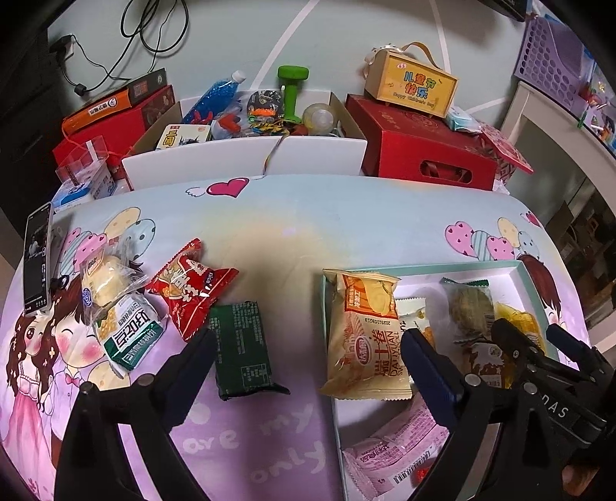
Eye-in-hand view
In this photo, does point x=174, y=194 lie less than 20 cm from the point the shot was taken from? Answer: No.
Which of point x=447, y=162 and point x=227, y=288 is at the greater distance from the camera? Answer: Point x=447, y=162.
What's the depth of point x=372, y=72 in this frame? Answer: 41.5 cm.
